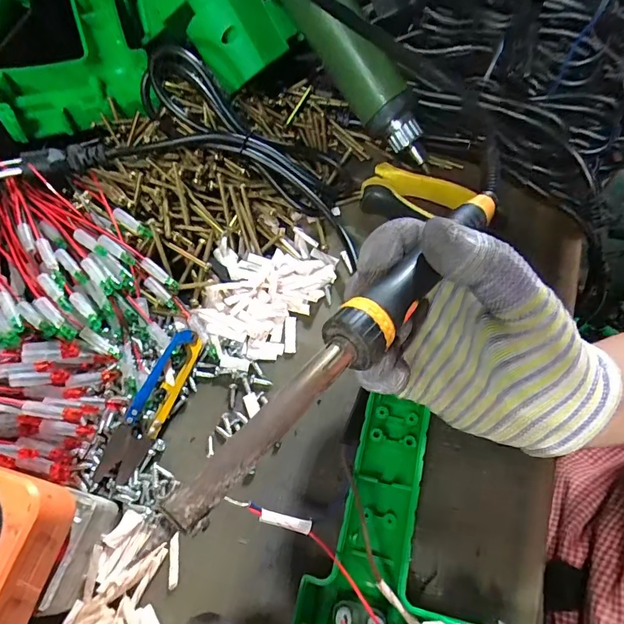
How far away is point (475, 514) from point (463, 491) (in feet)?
0.04

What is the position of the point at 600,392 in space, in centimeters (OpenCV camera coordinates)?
(13.4, 3.8, 19.7)

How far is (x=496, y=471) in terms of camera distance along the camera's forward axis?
23.3cm

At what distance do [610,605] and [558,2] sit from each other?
41.6 cm

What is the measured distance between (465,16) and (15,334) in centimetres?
39.3

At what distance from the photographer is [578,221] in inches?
13.04

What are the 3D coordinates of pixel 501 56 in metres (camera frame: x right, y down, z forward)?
(0.150, -0.200, 0.366)

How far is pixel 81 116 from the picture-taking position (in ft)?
1.15

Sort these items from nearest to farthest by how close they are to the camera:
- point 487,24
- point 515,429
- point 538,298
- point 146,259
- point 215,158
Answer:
point 538,298, point 515,429, point 146,259, point 215,158, point 487,24

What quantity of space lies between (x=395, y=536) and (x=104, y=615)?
5.77 inches

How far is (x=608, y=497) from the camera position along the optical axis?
28.5 centimetres

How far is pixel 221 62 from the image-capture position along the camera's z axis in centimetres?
33.0

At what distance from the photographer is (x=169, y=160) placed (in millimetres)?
318

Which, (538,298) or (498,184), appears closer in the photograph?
(538,298)

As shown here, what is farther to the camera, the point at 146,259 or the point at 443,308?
the point at 146,259

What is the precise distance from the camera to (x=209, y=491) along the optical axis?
0.12 m

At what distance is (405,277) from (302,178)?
16.4 centimetres

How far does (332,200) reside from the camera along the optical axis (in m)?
0.34

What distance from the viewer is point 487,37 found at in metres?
0.36

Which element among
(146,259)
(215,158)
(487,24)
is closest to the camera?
(146,259)

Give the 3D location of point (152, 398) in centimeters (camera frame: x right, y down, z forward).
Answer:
(-9.5, 5.3, 25.3)

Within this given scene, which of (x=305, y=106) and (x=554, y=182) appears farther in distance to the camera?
(x=305, y=106)

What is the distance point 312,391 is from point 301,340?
0.438 ft
